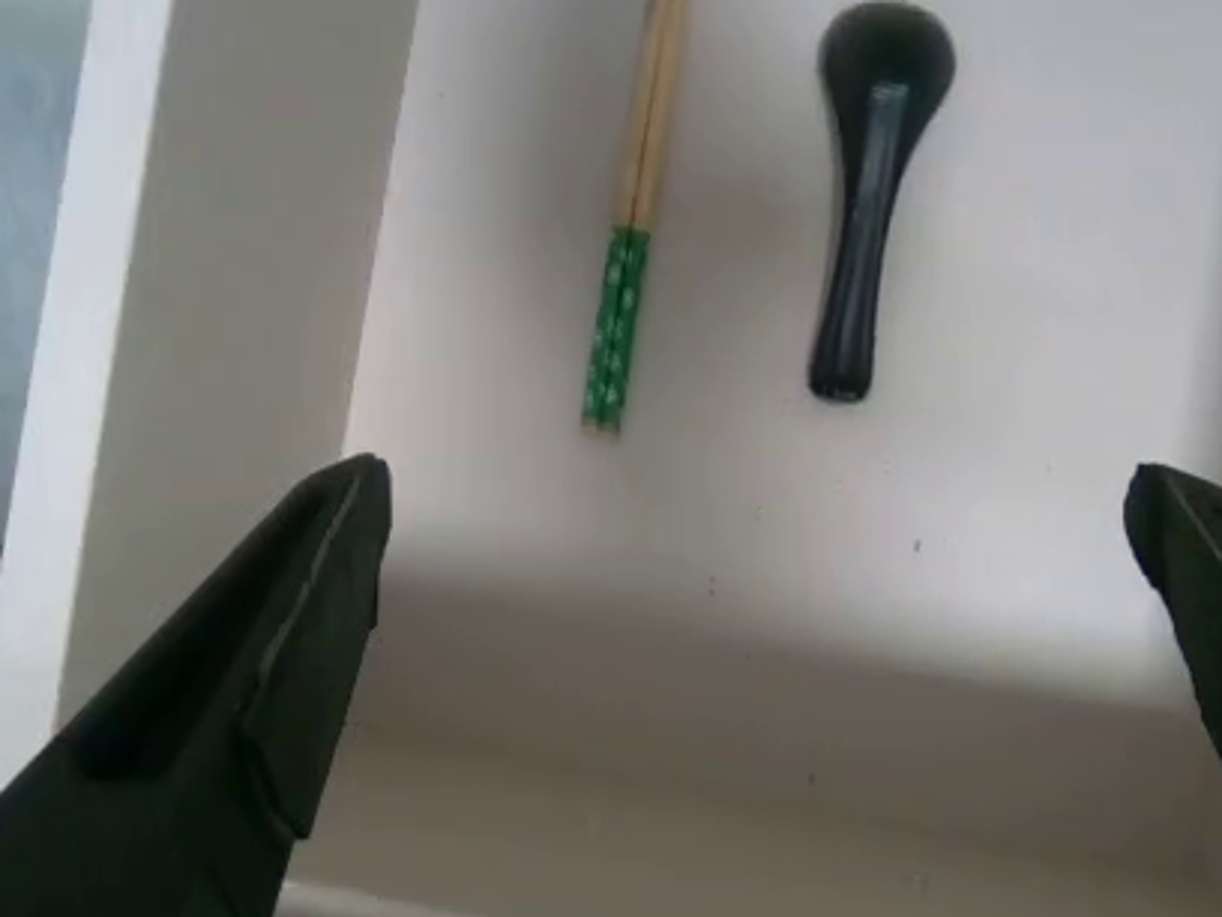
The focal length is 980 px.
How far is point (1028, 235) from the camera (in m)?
0.355
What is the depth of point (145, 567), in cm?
25.1
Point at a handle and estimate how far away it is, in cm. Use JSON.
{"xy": [849, 334], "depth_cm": 34.7}
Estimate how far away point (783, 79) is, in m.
0.358
